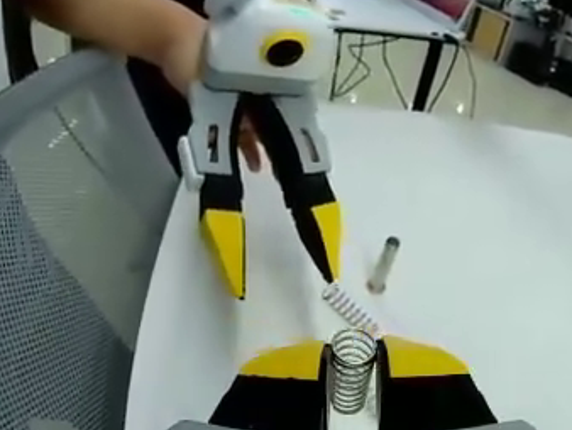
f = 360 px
Compare the depth of the surface at (457, 244) and the surface at (510, 17). Which is farther? Answer in a sentence.
=> That's the surface at (510, 17).
Which sits in front relative to the camera, the surface at (192, 302) or the surface at (337, 258)? Answer in a sentence.
=> The surface at (337, 258) is nearer.
Tell me the distance from the viewpoint to the surface at (351, 280). Give it in centimetres. Round it. Tell me briefly.
=> Roughly 31 centimetres from the viewpoint.
I want to know how far the surface at (401, 312) is from the surface at (457, 244). Give it in centimetres. Round it. Tell me briefly.
=> roughly 12 centimetres
camera to the surface at (281, 317) distance pls
Give it in centimetres. Round it. Tell me briefly.
=> 28 centimetres.
